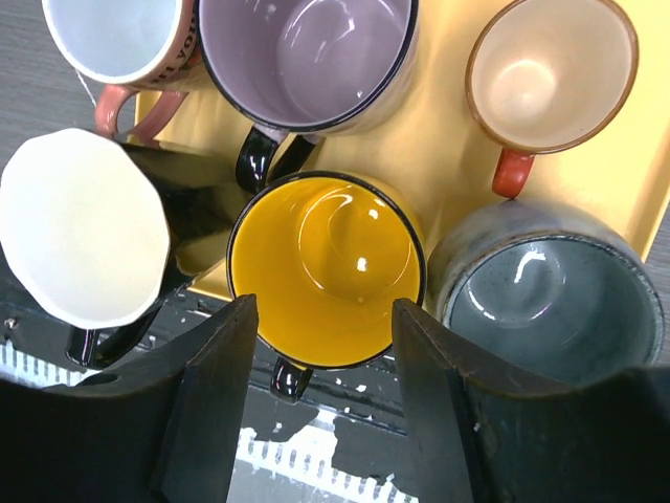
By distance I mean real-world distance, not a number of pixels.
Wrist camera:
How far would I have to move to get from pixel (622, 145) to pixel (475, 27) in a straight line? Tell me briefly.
The distance from pixel (622, 145) to pixel (475, 27) is 9.8 cm.
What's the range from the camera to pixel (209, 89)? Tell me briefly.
Pixel (209, 89) sits 25.8 cm from the camera.
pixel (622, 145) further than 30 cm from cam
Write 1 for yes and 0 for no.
0
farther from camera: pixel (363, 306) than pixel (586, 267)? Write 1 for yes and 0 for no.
1
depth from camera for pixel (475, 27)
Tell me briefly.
The z-distance from the camera to pixel (475, 27) is 21.6 cm.
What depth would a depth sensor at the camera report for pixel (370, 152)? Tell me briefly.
The distance from the camera to pixel (370, 152) is 24.4 cm.
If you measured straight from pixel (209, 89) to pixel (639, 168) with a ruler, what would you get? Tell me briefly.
The distance of pixel (209, 89) from pixel (639, 168) is about 24.9 cm.
